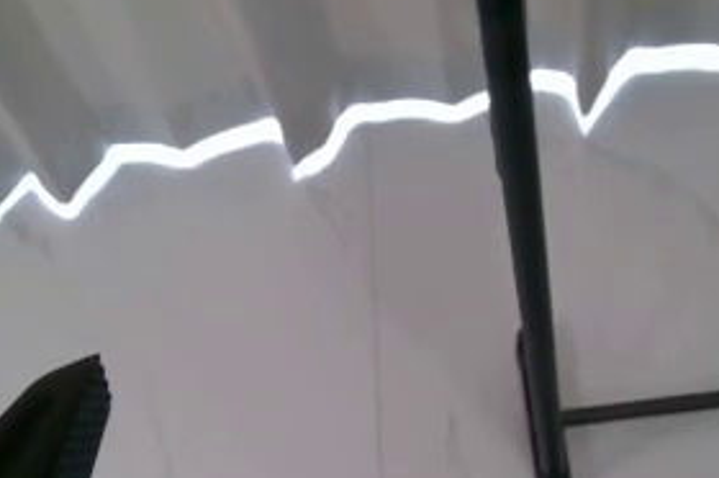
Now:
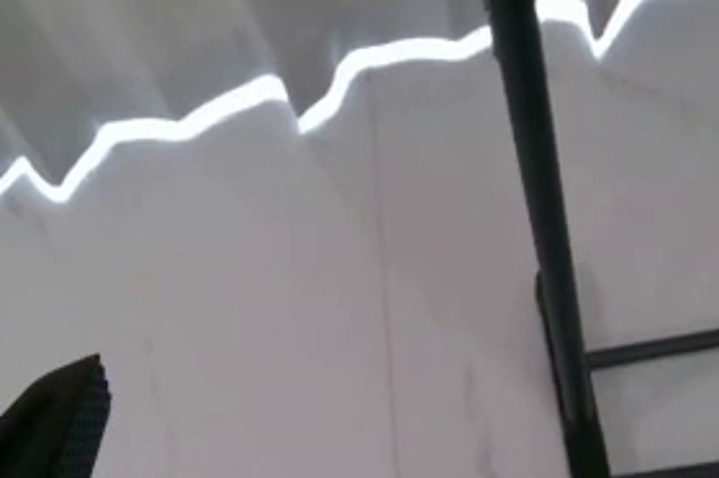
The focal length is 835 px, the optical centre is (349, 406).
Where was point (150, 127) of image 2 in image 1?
[155, 152]
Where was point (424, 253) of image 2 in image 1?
[415, 303]
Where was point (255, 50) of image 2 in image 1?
[258, 92]
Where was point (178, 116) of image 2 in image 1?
[183, 145]
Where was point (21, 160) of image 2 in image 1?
[30, 176]
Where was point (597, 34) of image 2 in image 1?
[584, 109]
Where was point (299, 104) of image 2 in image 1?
[296, 149]
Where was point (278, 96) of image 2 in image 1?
[276, 139]
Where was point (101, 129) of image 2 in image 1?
[109, 150]
